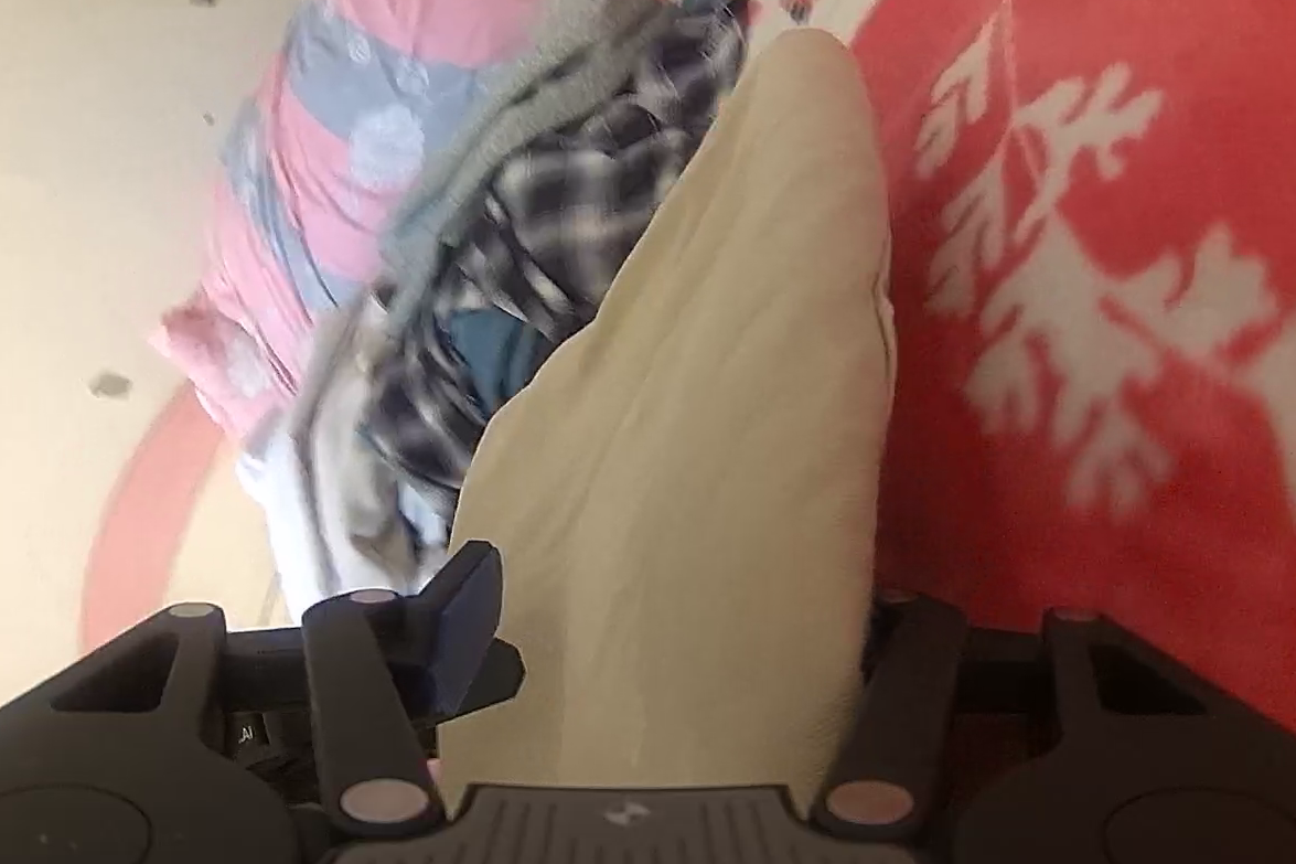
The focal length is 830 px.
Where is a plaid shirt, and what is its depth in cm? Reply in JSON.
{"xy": [566, 210], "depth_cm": 51.2}
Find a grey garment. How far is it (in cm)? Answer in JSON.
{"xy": [597, 25], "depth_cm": 53.6}
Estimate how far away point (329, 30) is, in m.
0.98
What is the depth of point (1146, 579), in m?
0.10
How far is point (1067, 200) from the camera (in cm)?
14.6
